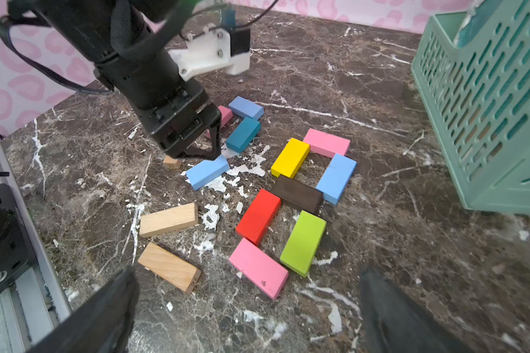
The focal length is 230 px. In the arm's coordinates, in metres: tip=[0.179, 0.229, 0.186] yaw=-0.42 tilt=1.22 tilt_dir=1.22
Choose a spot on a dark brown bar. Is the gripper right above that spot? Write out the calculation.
Dark brown bar: at (297, 195)
Spot straight below the gripper: (280, 337)
Offset right in the picture ≈ 0.034 m
Offset up in the picture ≈ 0.131 m
Picture right, in the arm's axes = (cos(yaw), sin(yaw)) = (cos(-0.42), sin(-0.42)) = (0.913, -0.408)
Picture up, in the arm's axes = (-sin(yaw), cos(yaw)) = (0.408, 0.913)
Move = offset right · picture right + offset up · picture up = 0.034 · (0.913, -0.408) + 0.131 · (0.408, 0.913) = (0.084, 0.106) m
Goal = tip + move = (0.179, 0.229) + (0.084, 0.106) = (0.263, 0.335) m
Length of the move = √(0.084² + 0.106²) = 0.135 m
Lined up (within 0.02 m)? 0.135 ≥ 0.02, so no
